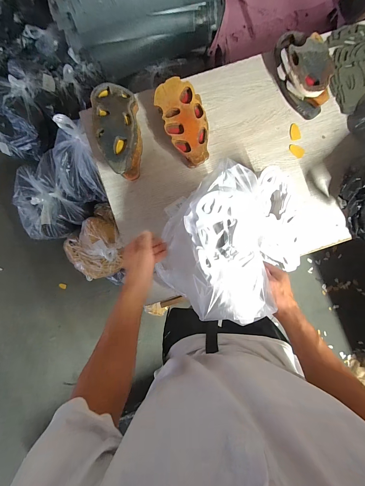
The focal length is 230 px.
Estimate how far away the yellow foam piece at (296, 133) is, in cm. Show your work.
Edges: (292, 123), (296, 140)
Physical size ≈ 5.1 cm
Apparent size = √((296 - 292)² + (140 - 123)²) = 17 px
Distance from the camera = focal length · physical size / apparent size = 230 · 5.1 / 17 = 69.0 cm
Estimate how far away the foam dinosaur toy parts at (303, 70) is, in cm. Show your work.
Edges: (304, 34), (305, 119)
Physical size ≈ 23.1 cm
Apparent size = √((305 - 304)² + (119 - 34)²) = 85 px
Distance from the camera = focal length · physical size / apparent size = 230 · 23.1 / 85 = 62.5 cm
